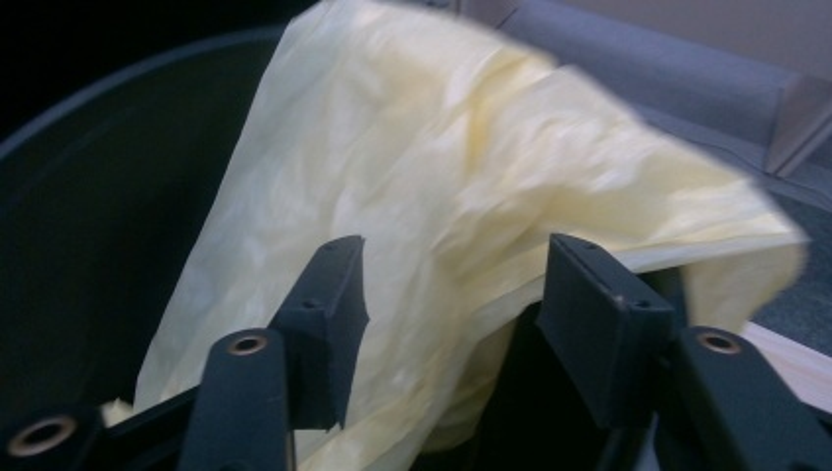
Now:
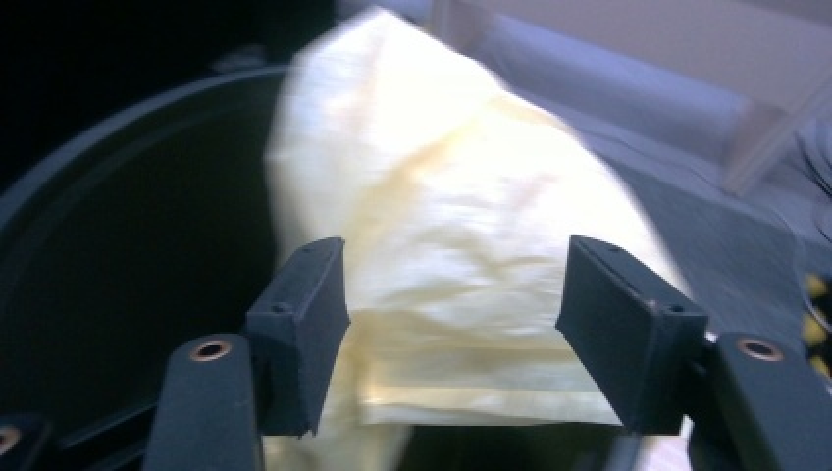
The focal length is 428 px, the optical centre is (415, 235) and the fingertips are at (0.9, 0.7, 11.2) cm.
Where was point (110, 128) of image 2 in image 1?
[76, 102]
